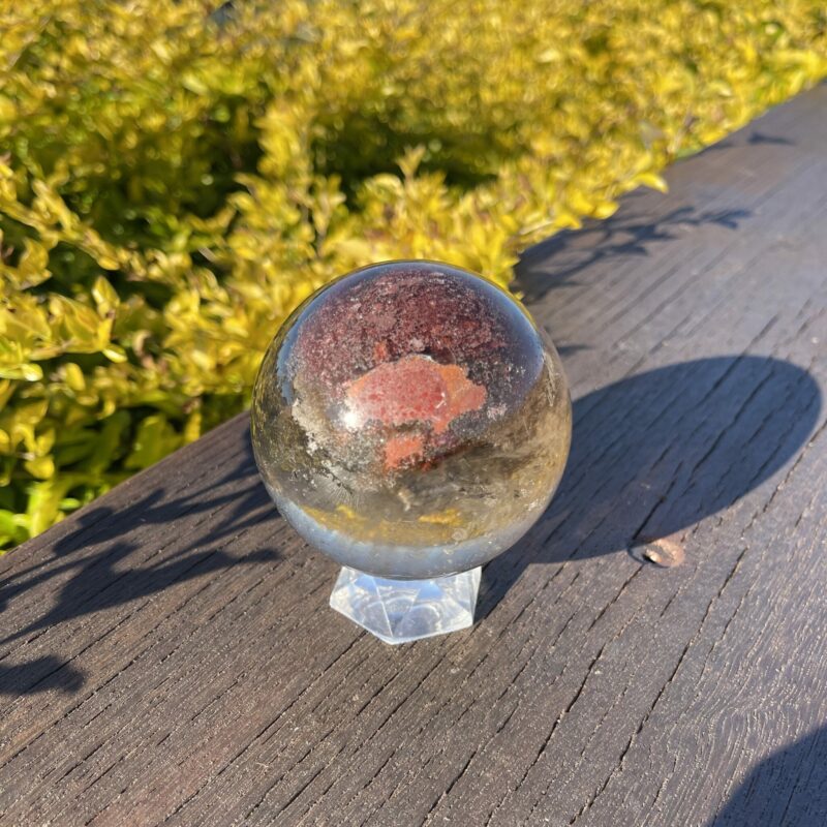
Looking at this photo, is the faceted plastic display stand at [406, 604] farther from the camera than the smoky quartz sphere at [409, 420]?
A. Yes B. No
A.
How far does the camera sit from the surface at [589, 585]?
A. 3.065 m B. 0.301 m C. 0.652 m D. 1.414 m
B.
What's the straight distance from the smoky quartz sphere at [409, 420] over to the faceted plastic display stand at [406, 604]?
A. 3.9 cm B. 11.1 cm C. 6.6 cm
C.
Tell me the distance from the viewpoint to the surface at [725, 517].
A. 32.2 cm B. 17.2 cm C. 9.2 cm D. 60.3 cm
A.
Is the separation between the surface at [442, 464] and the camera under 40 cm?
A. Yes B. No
A.
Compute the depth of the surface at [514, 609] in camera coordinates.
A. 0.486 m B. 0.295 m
B.
